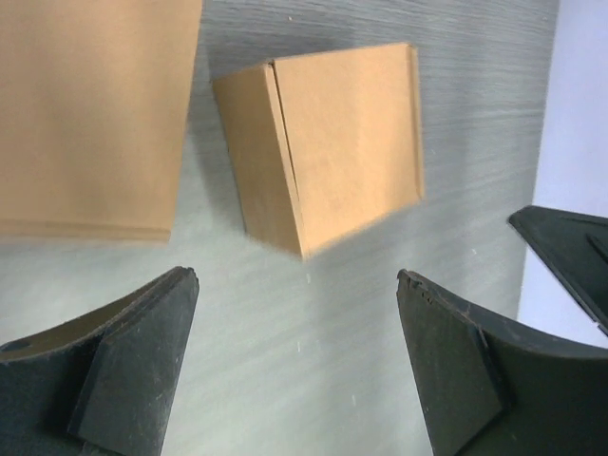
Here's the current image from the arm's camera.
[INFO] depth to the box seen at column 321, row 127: 20 cm
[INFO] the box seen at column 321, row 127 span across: 13 cm
